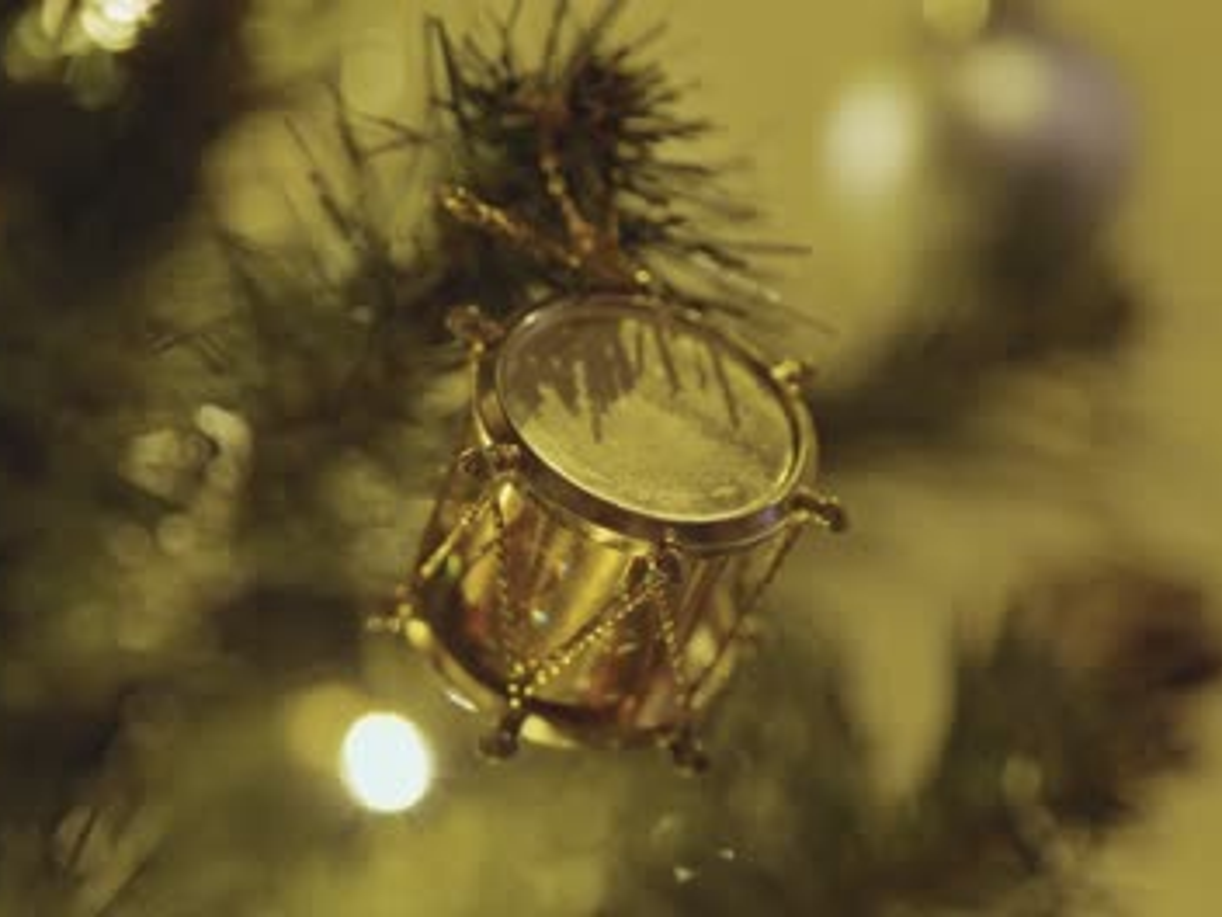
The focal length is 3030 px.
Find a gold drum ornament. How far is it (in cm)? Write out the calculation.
Location: (609, 522)
Edge pixels: (505, 755), (689, 314)
Size in pixels = √((689 − 505)² + (755 − 314)²) = 478 px
True size ≈ 5.5 cm
Distance from the camera = focal length × true size / size in pixels = 3030 × 5.5 / 478 = 34.9 cm
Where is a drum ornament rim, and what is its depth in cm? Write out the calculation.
Location: (623, 515)
Edge pixels: (473, 383), (807, 488)
Size in pixels = √((807 − 473)² + (488 − 383)²) = 350 px
True size ≈ 3.8 cm
Distance from the camera = focal length × true size / size in pixels = 3030 × 3.8 / 350 = 32.9 cm
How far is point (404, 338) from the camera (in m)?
0.381
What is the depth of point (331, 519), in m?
0.426
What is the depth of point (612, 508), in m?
0.334
